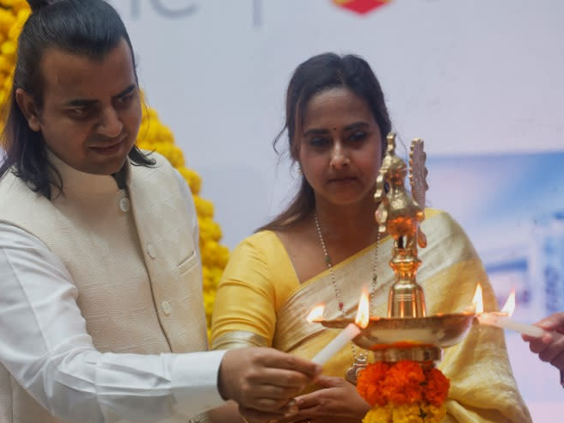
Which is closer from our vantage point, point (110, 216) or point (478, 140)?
point (110, 216)

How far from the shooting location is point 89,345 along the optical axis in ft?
7.62

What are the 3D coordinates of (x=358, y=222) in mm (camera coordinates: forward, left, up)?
(3070, -219, -31)

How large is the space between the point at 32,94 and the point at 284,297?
88 centimetres

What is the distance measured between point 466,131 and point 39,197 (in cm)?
215

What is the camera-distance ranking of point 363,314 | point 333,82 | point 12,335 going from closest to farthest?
point 363,314
point 12,335
point 333,82

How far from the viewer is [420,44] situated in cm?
428

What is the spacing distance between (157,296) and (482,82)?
205 centimetres

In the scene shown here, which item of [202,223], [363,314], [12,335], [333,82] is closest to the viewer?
[363,314]

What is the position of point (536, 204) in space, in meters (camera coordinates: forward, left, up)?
(4.21, -0.99, 0.03)

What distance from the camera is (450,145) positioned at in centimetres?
425

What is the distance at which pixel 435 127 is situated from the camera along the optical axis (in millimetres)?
4259

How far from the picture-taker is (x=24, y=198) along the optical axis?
2.52m

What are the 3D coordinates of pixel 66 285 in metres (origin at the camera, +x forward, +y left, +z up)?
(2.41, 0.48, -0.17)

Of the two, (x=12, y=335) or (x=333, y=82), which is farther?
(x=333, y=82)

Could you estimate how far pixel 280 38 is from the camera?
438 cm

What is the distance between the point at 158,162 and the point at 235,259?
35 centimetres

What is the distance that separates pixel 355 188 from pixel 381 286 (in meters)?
0.28

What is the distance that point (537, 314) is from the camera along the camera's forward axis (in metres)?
4.15

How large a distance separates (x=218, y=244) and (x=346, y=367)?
116cm

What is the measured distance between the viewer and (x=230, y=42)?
4.40 metres

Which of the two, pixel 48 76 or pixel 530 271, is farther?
pixel 530 271

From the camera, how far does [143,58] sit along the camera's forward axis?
14.5 feet
